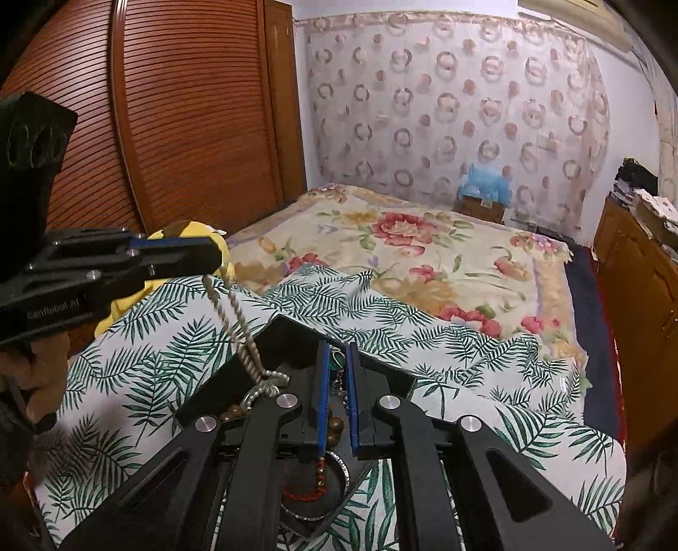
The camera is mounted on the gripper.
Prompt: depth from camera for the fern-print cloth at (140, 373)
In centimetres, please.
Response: 23.3

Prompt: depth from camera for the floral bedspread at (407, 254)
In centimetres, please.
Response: 88.2

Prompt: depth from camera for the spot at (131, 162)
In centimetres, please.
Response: 57.0

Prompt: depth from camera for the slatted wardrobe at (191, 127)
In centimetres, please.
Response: 71.8

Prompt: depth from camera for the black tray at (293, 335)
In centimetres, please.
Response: 21.4

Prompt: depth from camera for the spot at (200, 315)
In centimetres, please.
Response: 30.6

